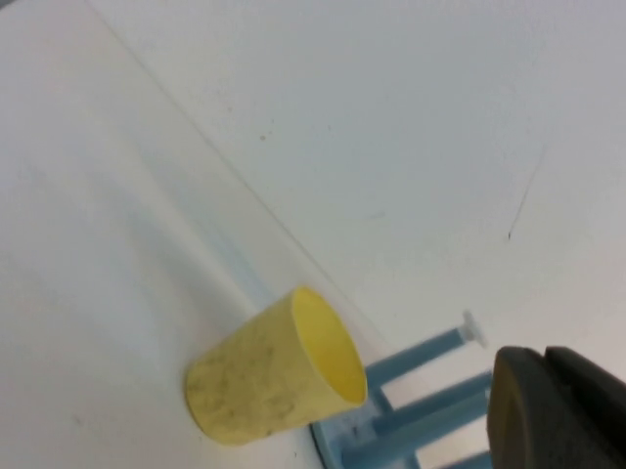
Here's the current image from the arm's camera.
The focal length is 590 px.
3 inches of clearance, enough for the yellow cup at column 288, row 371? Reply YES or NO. YES
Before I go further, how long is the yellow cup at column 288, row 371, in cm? 10.3
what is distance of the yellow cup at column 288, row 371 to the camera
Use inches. 11.5
